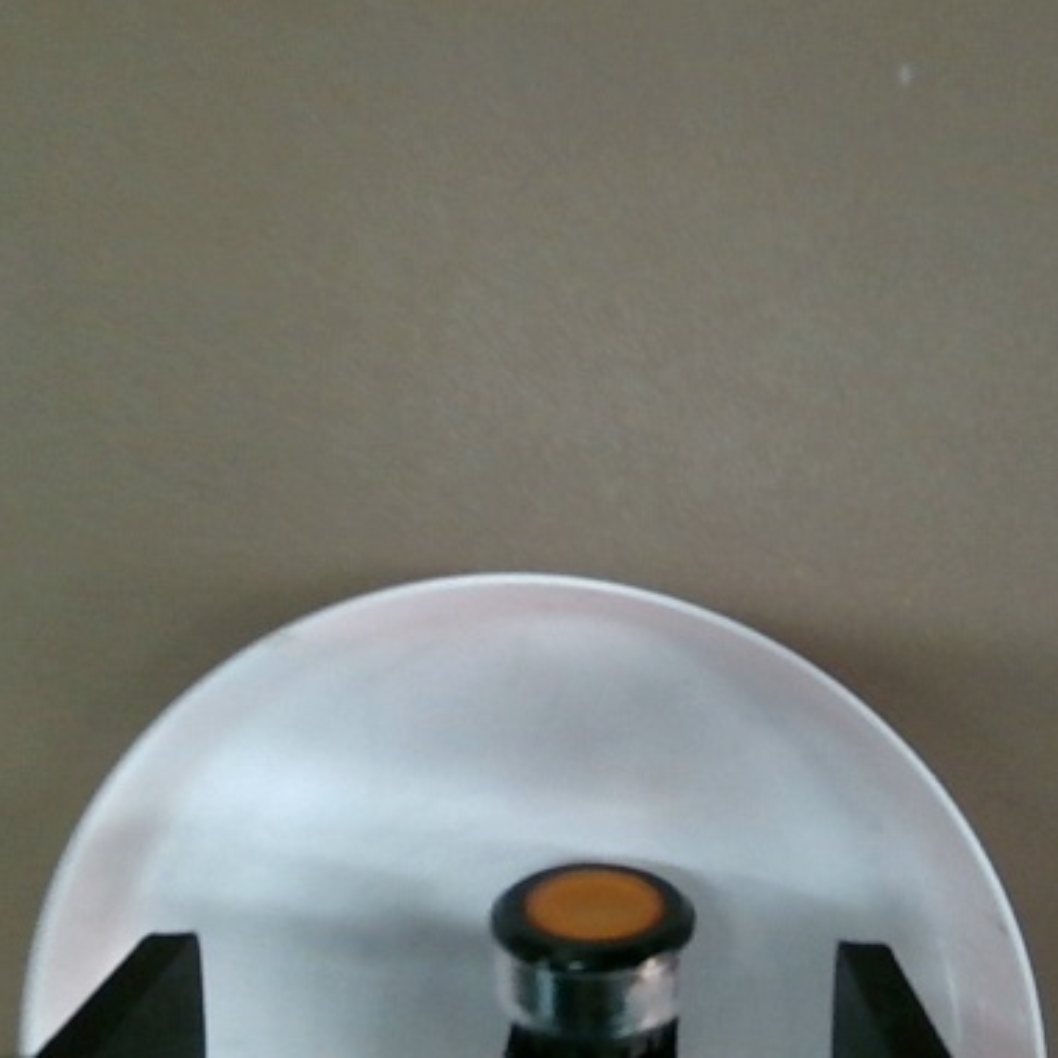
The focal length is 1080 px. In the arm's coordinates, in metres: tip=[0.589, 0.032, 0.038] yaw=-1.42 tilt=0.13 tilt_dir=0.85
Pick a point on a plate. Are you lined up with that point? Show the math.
Plate: at (317, 767)
Spot straight below the gripper: (534, 949)
Gap right in the image ≈ -0.045 m
Gap up in the image ≈ 0.023 m
Image right, in the arm's axes = (cos(yaw), sin(yaw)) = (cos(-1.42), sin(-1.42)) = (0.150, -0.989)
Image up, in the arm's axes = (-sin(yaw), cos(yaw)) = (0.989, 0.150)
Move = gap right · image right + gap up · image up = -0.045 · (0.150, -0.989) + 0.023 · (0.989, 0.150) = (0.016, 0.048) m
Target = tip + move = (0.589, 0.032) + (0.016, 0.048) = (0.605, 0.080) m
Length of the move = √(0.016² + 0.048²) = 0.051 m
Lined up (within 0.02 m)? 0.051 ≥ 0.02, so no
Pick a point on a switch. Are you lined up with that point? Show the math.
Switch: at (584, 1017)
Spot straight below the gripper: (534, 949)
Gap right in the image ≈ 0.009 m
Gap up in the image ≈ -0.009 m
Image right, in the arm's axes = (cos(yaw), sin(yaw)) = (cos(-1.42), sin(-1.42)) = (0.150, -0.989)
Image up, in the arm's axes = (-sin(yaw), cos(yaw)) = (0.989, 0.150)
Move = gap right · image right + gap up · image up = 0.009 · (0.150, -0.989) + (-0.009) · (0.989, 0.150) = (-0.008, -0.010) m
Target = tip + move = (0.589, 0.032) + (-0.008, -0.010) = (0.581, 0.022) m
Length of the move = √((-0.008)² + (-0.010)²) = 0.013 m
Lined up (within 0.02 m)? 0.013 < 0.02, so yes
